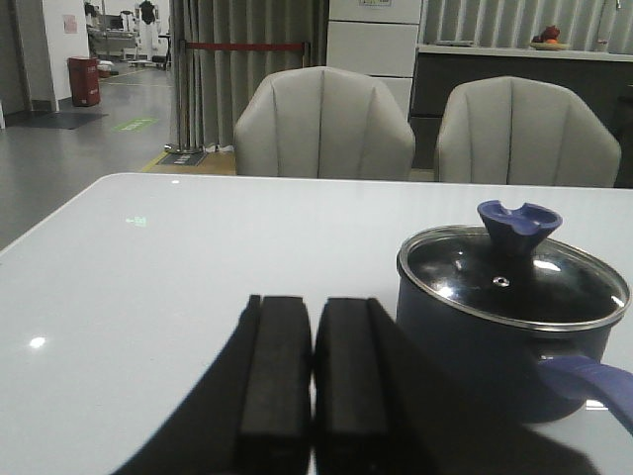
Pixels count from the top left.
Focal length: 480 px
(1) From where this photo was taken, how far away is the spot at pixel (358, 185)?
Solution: 35.0in.
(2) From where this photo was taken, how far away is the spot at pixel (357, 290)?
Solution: 20.9in.
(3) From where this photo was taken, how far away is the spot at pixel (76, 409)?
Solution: 13.9in.
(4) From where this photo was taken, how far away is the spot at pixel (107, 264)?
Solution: 22.1in.
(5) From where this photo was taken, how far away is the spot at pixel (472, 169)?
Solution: 52.7in.
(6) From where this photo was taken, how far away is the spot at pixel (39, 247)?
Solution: 23.3in.
